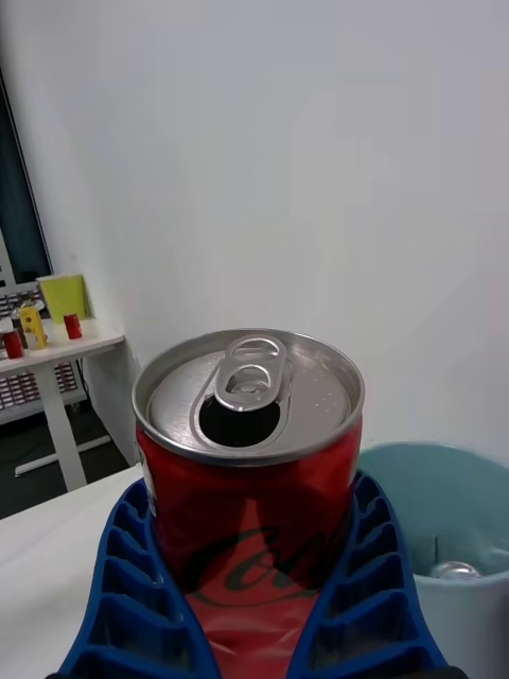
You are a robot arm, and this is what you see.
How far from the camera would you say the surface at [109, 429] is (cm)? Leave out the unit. 276.0
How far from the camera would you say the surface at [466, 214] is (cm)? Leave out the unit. 33.5
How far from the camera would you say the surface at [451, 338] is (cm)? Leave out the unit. 37.6
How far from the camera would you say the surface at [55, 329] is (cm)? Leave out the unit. 186.4
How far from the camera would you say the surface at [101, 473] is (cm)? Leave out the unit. 241.2
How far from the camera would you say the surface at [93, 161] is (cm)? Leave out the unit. 131.8
